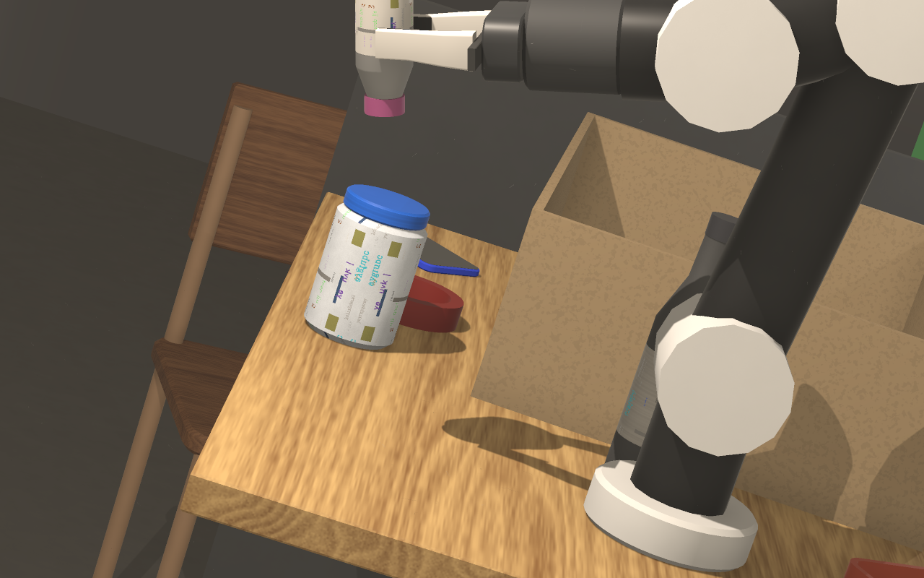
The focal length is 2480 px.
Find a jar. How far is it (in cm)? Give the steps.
Position in the image: (367, 267)
Edges: (343, 343), (391, 191)
Apparent span = √((391 - 343)² + (343 - 191)²) = 159 px
True span ≈ 13.8 cm
Depth = focal length · true span / apparent span = 2480 · 13.8 / 159 = 215.2 cm
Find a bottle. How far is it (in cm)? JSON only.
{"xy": [380, 71], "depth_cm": 180.6}
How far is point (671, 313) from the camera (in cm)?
190.3
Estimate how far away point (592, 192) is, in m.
2.65
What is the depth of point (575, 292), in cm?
206.6
